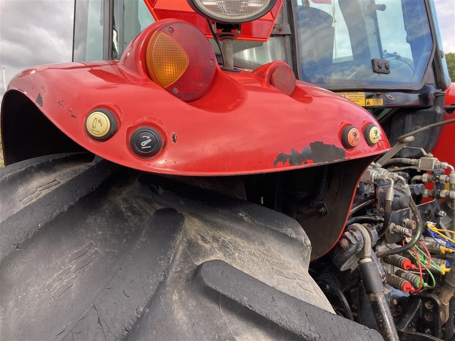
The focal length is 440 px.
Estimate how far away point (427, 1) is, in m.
1.692
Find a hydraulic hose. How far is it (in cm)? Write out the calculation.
Position in the image: (413, 239)
Opposite edges: (394, 254), (419, 212)
Span in the image = sqrt((419 - 394)^2 + (254 - 212)^2) = 49 px
Physical span ≈ 14.3 cm
Depth = focal length * physical span / span in the image = 440 * 14.3 / 49 = 128.4 cm
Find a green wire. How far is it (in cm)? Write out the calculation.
Position in the image: (425, 256)
Opposite edges: (406, 241), (441, 271)
Span in the image = sqrt((441 - 406)^2 + (271 - 241)^2) = 46 px
Physical span ≈ 14.7 cm
Depth = focal length * physical span / span in the image = 440 * 14.7 / 46 = 140.6 cm
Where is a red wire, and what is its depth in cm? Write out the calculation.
Position in the image: (419, 271)
Opposite edges: (413, 247), (419, 289)
Span in the image = sqrt((419 - 413)^2 + (289 - 247)^2) = 42 px
Physical span ≈ 12.4 cm
Depth = focal length * physical span / span in the image = 440 * 12.4 / 42 = 129.9 cm
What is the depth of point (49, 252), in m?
0.755
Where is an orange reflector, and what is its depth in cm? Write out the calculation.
Position in the image: (165, 59)
Opposite edges: (158, 31), (171, 84)
Span in the image = sqrt((171 - 158)^2 + (84 - 31)^2) = 55 px
Physical span ≈ 9.5 cm
Depth = focal length * physical span / span in the image = 440 * 9.5 / 55 = 76.0 cm
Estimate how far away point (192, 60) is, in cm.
78.8
